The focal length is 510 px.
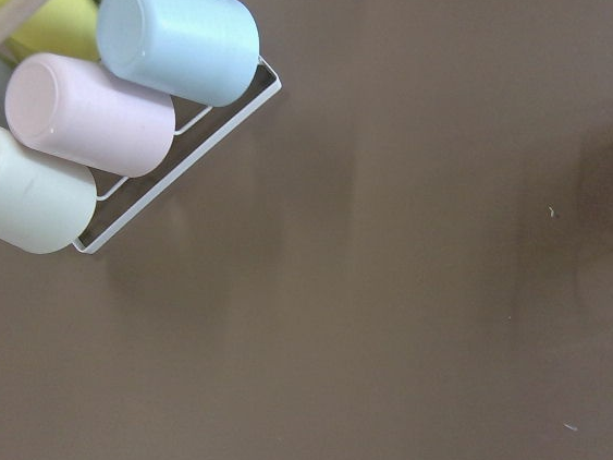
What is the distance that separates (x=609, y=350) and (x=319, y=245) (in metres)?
0.233

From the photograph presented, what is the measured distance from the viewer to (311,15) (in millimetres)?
456

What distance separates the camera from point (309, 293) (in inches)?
16.38

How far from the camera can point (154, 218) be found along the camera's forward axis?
1.463ft

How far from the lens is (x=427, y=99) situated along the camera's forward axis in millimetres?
428

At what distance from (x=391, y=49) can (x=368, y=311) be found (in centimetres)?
22.4

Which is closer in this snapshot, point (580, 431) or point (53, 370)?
point (580, 431)

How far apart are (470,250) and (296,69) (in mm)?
215

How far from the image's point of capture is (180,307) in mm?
430

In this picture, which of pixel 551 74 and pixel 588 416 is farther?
pixel 551 74

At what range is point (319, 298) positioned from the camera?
16.32 inches

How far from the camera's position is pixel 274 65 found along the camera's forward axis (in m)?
0.453

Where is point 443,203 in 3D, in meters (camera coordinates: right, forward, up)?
(0.111, 0.413, 0.022)

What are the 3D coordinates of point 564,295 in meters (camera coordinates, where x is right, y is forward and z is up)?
(0.198, 0.389, -0.051)

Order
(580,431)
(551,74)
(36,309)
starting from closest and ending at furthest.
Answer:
(580,431) < (551,74) < (36,309)

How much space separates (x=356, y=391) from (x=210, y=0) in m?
0.303

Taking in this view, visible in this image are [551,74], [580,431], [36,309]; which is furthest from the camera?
[36,309]

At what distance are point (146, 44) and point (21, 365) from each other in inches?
12.23

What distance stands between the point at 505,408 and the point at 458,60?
0.926ft

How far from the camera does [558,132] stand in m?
0.409

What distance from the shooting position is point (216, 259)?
0.432 m

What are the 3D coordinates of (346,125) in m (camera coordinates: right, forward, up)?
(0.034, 0.434, 0.089)
